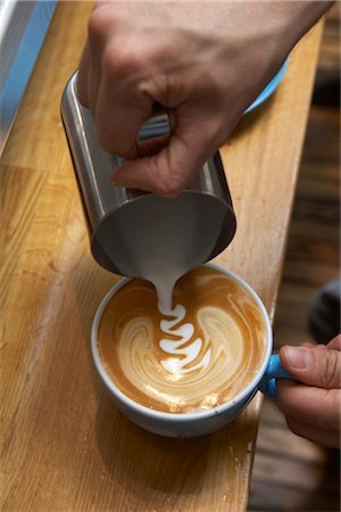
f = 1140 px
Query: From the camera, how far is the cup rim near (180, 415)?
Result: 62.2 centimeters.
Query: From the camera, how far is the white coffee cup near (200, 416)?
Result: 62.1 centimeters.
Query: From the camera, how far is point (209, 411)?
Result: 62.4 centimeters.
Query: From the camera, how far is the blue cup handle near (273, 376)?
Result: 65.0 centimeters.
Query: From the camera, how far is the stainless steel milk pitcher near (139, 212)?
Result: 66.8 centimeters.
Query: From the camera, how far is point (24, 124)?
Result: 80.6 centimeters.
